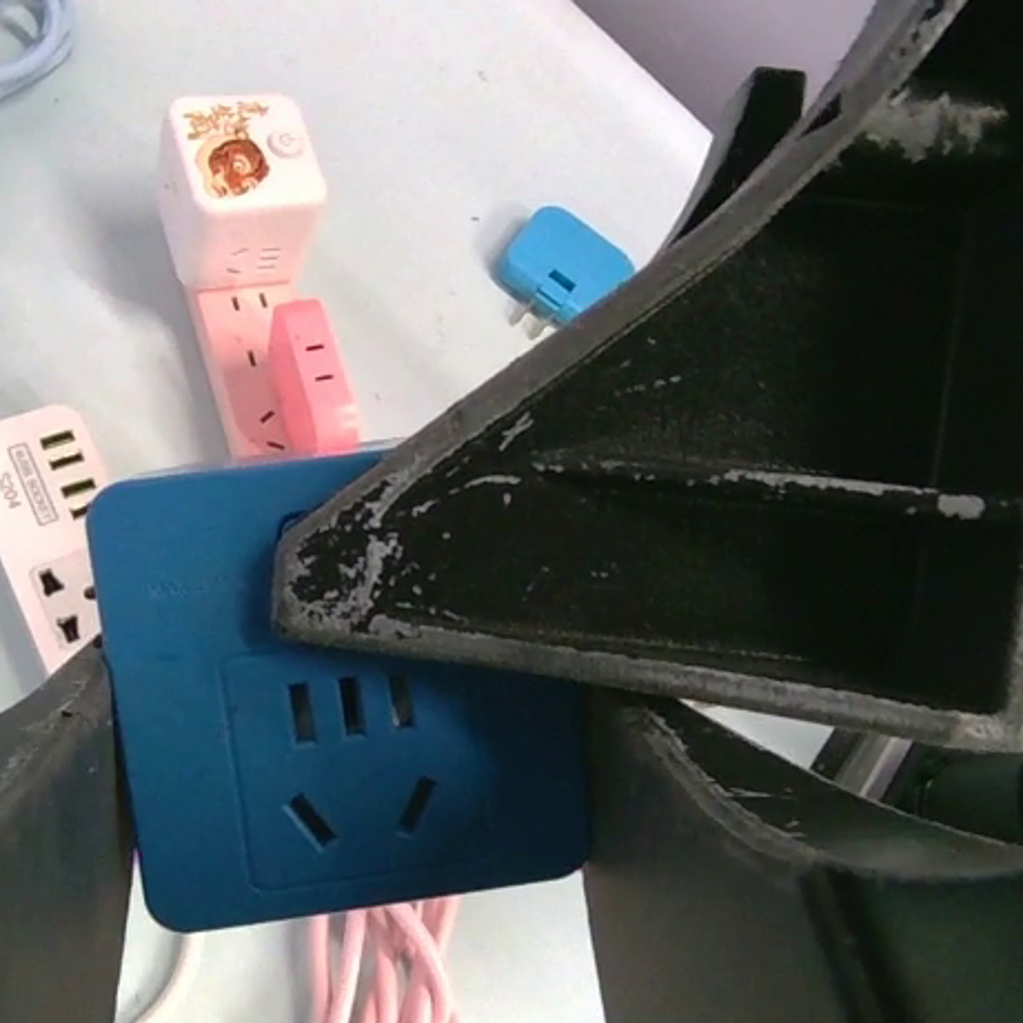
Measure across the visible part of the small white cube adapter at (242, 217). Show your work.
Actual size ≈ 7.6 cm
Endpoints: (242, 96), (242, 287)
Size in the image = 287 - 96 = 191 px
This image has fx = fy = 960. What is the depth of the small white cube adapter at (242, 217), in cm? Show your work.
Distance = focal length * actual size / size in the image = 960 * 7.6 / 191 = 38.2 cm
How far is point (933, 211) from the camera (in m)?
0.104
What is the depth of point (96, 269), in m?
0.440
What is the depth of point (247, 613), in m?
0.120
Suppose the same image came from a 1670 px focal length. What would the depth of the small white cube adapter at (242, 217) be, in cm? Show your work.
Distance = focal length * actual size / size in the image = 1670 * 7.6 / 191 = 66.5 cm
